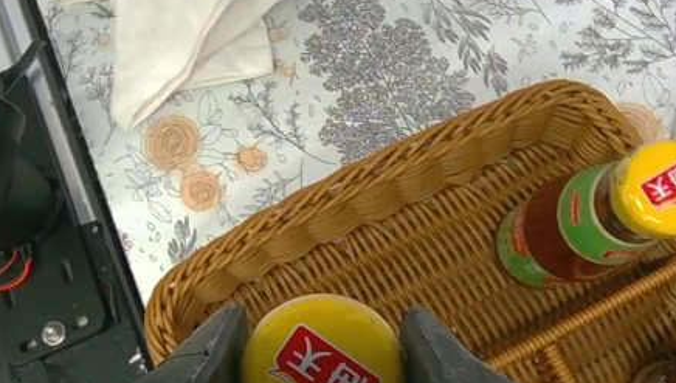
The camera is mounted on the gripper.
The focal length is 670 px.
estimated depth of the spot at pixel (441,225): 42.1 cm
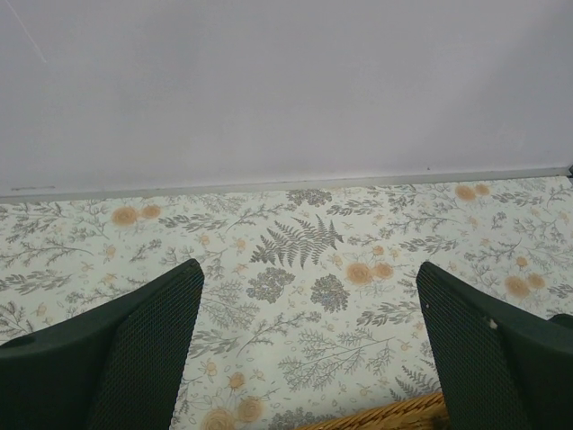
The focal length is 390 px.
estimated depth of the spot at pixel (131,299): 10.3 cm
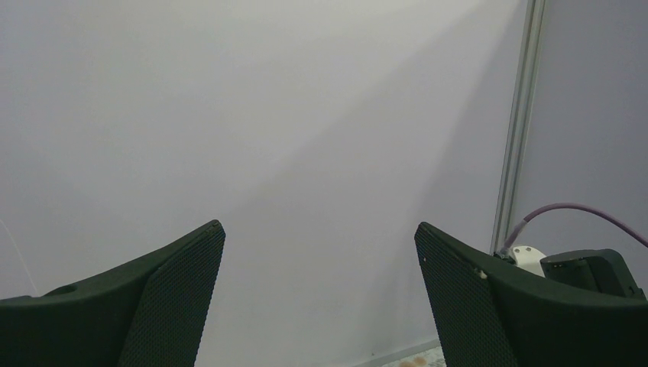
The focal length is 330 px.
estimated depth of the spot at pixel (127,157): 49.5 cm
